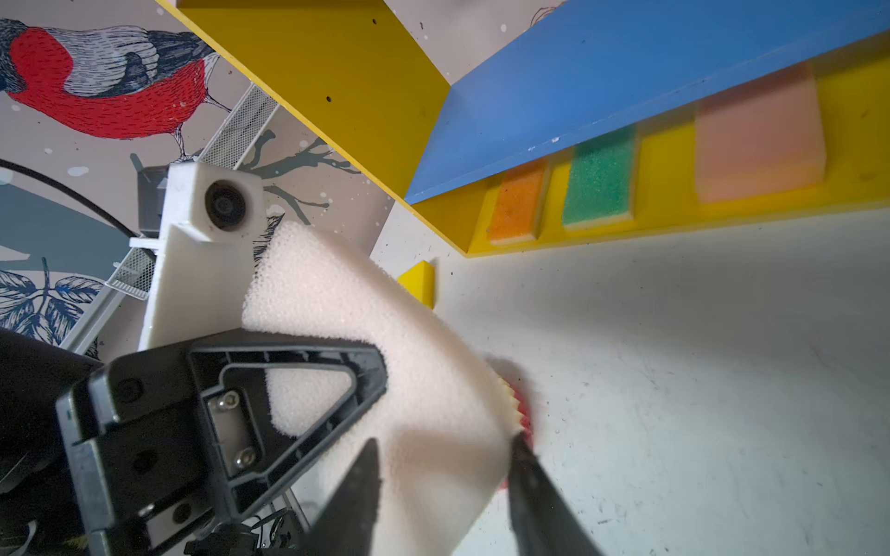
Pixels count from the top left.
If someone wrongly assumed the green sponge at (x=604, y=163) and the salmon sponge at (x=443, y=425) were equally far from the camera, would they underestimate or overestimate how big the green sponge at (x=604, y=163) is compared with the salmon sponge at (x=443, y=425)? Underestimate.
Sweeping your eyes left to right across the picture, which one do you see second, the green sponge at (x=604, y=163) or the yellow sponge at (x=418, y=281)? The green sponge.
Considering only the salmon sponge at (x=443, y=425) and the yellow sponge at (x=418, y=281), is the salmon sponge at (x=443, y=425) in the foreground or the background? The foreground.
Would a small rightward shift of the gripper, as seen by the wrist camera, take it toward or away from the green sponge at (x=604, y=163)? Toward.
